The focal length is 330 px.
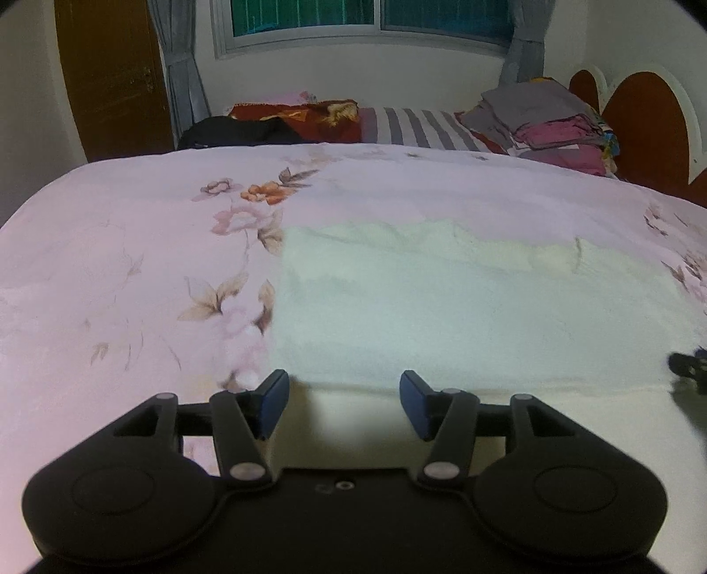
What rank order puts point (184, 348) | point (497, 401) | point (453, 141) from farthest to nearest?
point (453, 141) > point (184, 348) > point (497, 401)

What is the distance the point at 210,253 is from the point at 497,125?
143.7 centimetres

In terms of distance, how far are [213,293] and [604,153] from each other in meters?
1.532

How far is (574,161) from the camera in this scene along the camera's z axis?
969 mm

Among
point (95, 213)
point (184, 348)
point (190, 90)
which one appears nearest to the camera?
point (184, 348)

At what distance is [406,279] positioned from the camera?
24.0 centimetres

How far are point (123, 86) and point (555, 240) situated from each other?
228.8cm

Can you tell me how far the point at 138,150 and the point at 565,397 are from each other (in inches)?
92.77

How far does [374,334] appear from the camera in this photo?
20.6 cm

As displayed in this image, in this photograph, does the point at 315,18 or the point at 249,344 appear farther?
the point at 315,18

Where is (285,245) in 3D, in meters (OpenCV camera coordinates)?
(-0.051, -0.045, 0.267)

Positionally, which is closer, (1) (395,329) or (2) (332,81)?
(1) (395,329)

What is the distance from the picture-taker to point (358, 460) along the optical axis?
0.152 m

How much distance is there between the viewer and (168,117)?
1532mm

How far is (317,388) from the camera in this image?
18.0 cm

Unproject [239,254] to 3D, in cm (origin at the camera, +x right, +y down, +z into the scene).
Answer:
(-8.9, -3.7, 26.3)

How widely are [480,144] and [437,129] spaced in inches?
9.19

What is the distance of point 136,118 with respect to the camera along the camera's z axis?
4.977ft

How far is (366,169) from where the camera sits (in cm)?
36.2

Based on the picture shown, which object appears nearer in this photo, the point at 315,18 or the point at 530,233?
the point at 530,233

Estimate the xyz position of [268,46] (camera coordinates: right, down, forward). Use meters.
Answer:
(-0.420, -1.365, 1.344)

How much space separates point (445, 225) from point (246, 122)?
0.953 meters

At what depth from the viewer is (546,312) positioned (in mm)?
215
